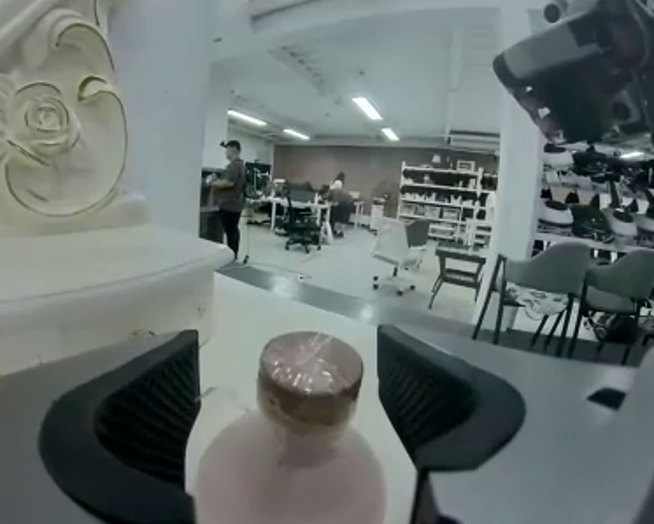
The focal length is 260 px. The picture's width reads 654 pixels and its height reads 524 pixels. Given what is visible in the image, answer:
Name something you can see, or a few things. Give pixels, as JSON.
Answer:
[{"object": "brownish cap", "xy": [307, 381]}]

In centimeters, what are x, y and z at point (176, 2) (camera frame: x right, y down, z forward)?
(-18.6, -32.1, 19.8)

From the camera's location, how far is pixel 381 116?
3.786 meters

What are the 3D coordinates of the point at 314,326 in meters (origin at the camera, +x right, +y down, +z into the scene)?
(-0.013, 0.071, 0.294)

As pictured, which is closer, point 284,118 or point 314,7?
point 314,7

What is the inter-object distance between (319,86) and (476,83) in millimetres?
2084

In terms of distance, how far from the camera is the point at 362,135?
4.594m

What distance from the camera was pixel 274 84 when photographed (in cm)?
318.0

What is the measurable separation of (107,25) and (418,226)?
377.1 centimetres

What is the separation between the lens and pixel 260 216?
5.346 metres

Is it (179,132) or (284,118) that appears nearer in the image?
(179,132)

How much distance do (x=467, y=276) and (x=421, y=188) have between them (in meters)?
2.444

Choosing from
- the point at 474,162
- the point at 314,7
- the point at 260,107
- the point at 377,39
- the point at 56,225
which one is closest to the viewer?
the point at 56,225

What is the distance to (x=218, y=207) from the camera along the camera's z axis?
3.207 meters

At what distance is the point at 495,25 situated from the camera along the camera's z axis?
56.19 inches

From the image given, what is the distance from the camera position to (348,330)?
0.295 meters

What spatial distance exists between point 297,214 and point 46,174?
473.6 centimetres

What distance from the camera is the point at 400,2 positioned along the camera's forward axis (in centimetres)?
142.3
